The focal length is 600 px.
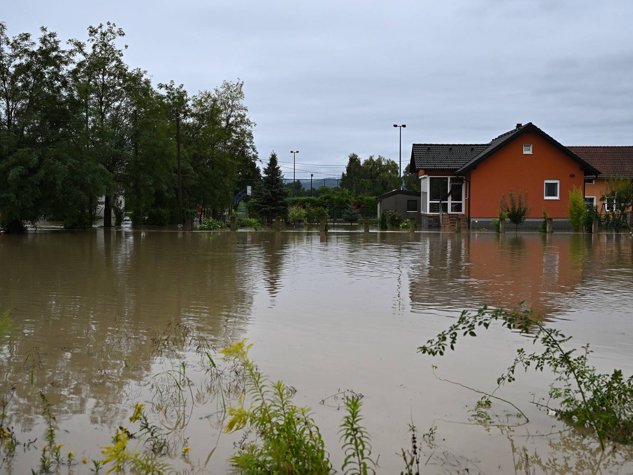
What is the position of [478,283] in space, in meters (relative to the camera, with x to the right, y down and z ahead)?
(3.29, 0.94, 12.00)

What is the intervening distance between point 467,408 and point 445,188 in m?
38.6

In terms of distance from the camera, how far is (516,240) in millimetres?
27932

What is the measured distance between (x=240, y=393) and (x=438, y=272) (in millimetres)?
9840

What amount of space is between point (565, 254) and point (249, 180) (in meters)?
47.5

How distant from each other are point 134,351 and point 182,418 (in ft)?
6.96

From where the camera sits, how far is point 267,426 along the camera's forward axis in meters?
4.38

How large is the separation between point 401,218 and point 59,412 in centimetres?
4505

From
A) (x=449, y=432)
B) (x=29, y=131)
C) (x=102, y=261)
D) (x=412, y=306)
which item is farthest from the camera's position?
(x=29, y=131)

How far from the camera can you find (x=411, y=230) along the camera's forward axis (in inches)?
1160

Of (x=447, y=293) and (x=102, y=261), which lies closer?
(x=447, y=293)

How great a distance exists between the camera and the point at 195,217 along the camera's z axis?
169 ft

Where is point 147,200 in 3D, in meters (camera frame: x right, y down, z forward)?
(-11.31, -2.46, 40.31)

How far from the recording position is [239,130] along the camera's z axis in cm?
5181

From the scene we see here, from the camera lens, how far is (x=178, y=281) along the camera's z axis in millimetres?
12585

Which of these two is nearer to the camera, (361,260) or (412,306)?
(412,306)

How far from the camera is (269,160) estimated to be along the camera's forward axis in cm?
5108

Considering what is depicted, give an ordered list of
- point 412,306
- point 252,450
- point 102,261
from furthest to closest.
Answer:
point 102,261
point 412,306
point 252,450

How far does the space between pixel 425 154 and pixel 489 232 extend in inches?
369

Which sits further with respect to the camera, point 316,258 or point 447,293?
point 316,258

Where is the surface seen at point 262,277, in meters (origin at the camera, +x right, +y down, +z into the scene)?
(-1.19, 0.89, 13.35)

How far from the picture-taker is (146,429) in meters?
4.36

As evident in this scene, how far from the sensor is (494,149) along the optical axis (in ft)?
126
